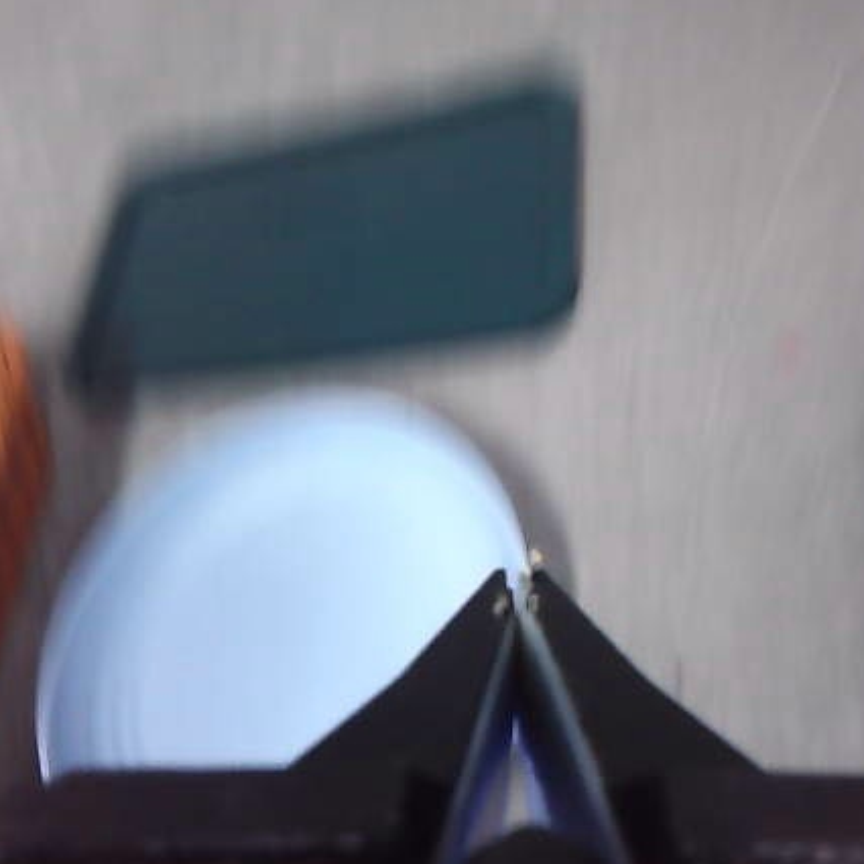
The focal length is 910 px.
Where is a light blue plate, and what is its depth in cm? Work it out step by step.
Position in the image: (251, 596)
Edge pixels: (40, 764), (456, 431)
Span in the image = √((456 − 40)² + (764 − 431)²) = 533 px
Physical span ≈ 19.9 cm
Depth = focal length × physical span / span in the image = 910 × 19.9 / 533 = 34.0 cm
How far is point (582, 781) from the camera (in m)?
0.082
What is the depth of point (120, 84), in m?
0.563
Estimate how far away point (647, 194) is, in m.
0.401
